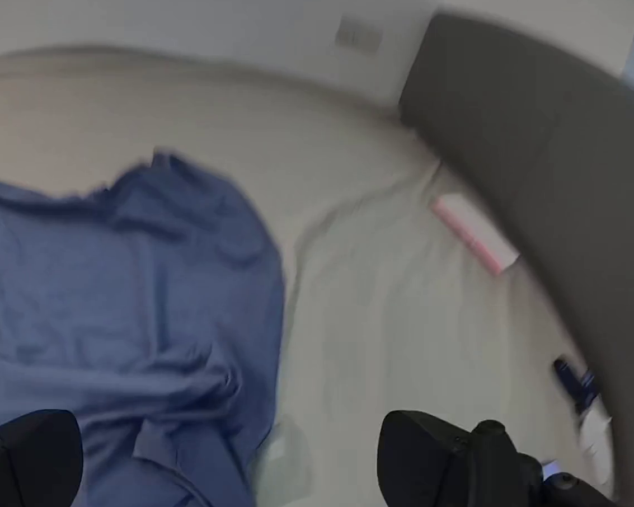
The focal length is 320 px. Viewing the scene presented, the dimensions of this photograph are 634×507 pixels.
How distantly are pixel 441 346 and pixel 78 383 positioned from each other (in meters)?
0.40

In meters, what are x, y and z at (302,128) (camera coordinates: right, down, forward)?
(-0.024, -0.296, 0.724)

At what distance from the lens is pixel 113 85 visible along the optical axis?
0.61 metres

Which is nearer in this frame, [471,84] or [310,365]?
[310,365]

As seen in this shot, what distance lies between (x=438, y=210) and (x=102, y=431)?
685mm

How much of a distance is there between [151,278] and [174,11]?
110.0 centimetres

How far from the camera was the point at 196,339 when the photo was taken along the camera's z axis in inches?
10.23

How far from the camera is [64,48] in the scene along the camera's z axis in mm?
773

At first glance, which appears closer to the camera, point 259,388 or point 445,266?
point 259,388

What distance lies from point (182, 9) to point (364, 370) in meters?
1.23

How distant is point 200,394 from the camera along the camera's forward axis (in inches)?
8.75

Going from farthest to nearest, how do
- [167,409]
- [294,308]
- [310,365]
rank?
[294,308]
[310,365]
[167,409]

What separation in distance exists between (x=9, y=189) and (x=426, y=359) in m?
0.58

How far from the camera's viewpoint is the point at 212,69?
907 millimetres

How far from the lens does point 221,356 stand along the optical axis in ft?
0.83

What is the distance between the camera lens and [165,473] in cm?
17.6

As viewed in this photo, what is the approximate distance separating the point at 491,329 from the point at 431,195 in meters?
0.36

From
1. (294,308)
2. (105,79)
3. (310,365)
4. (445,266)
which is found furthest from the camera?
(105,79)

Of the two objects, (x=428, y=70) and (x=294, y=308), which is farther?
(x=428, y=70)

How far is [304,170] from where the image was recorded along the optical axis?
0.56 metres

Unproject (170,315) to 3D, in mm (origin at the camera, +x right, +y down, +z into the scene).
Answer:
(-134, 58, 267)

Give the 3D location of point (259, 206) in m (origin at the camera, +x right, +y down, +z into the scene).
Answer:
(-0.079, -0.066, 0.439)

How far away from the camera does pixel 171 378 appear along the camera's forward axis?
0.22 metres
